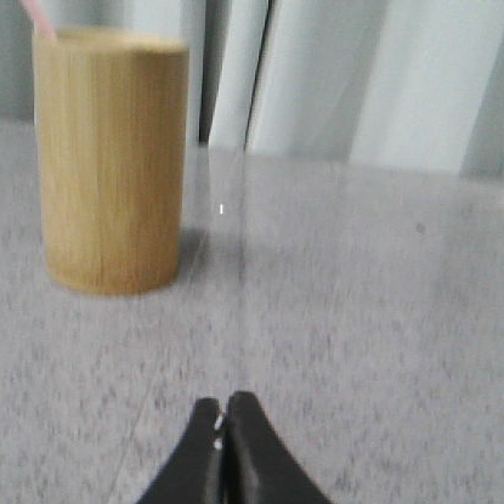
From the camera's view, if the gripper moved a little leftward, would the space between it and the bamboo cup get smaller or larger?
smaller
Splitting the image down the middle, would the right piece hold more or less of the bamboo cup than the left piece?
less
